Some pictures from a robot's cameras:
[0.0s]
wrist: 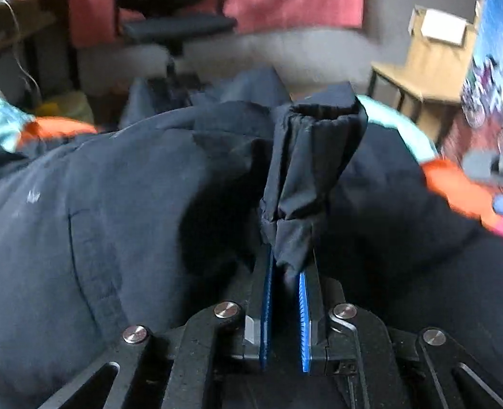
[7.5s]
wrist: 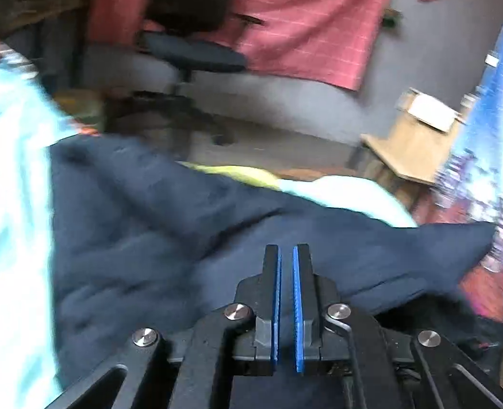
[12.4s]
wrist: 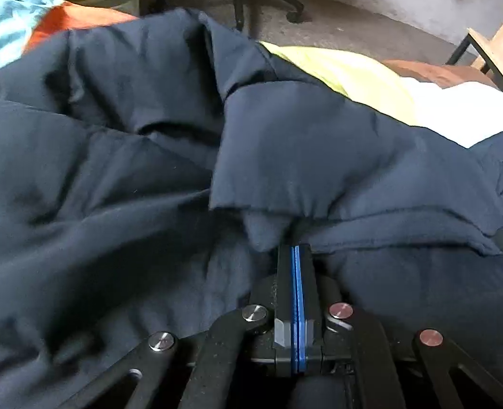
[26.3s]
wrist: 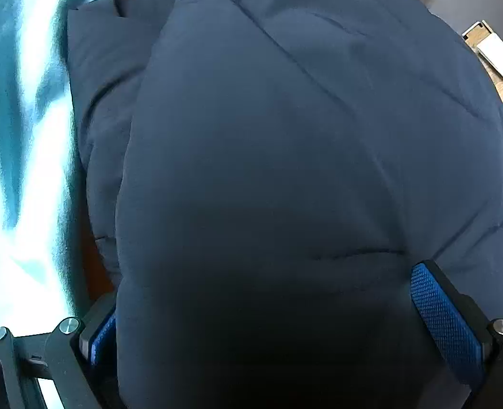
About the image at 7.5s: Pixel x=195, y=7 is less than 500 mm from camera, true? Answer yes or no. No.
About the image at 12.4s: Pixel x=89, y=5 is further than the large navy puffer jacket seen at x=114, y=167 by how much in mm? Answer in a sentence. The additional distance from the camera to pixel x=89, y=5, beyond the large navy puffer jacket seen at x=114, y=167, is 352 mm.
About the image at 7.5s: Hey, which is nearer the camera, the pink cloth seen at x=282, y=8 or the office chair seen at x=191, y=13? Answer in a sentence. The nearer to the camera, of the pink cloth seen at x=282, y=8 and the office chair seen at x=191, y=13, is the office chair.
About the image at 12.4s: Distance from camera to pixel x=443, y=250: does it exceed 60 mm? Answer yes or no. Yes.
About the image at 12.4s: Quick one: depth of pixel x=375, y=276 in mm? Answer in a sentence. Pixel x=375, y=276 has a depth from the camera of 115 mm.
